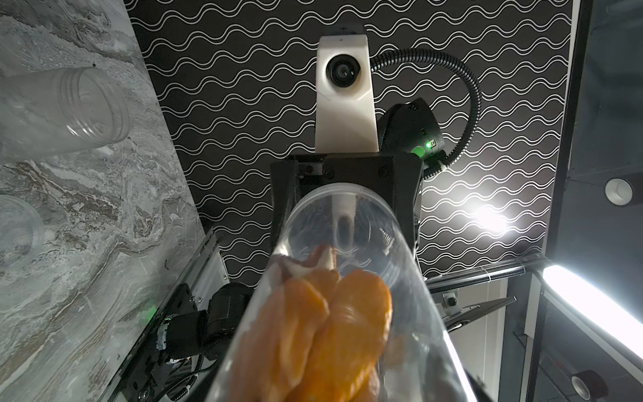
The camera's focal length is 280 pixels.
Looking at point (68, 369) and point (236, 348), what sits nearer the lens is point (236, 348).
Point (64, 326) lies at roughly 320 millimeters from the camera.
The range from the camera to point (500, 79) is 624 millimeters.
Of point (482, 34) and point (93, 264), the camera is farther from point (482, 34).
